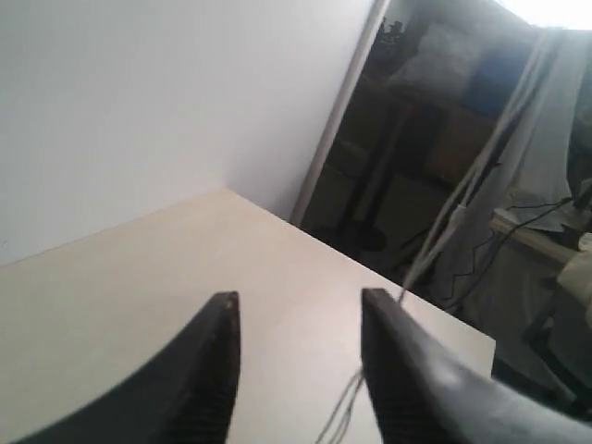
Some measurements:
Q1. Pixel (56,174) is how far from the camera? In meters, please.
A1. 0.668 meters

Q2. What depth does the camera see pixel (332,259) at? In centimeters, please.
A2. 99.6 centimeters

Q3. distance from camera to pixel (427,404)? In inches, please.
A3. 2.7 inches

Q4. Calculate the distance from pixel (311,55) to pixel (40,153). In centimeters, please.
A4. 75.2 centimeters

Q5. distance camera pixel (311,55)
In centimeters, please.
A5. 118.6 centimeters

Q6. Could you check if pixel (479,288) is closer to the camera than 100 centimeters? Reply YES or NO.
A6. NO

